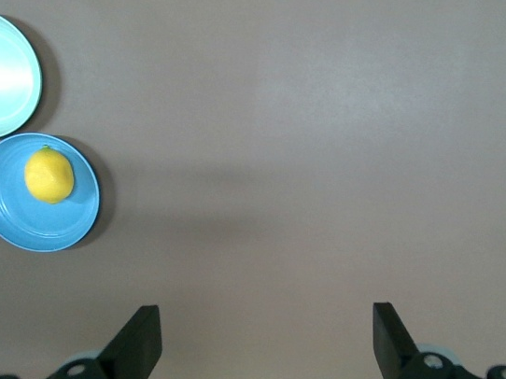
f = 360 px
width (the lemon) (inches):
3.0
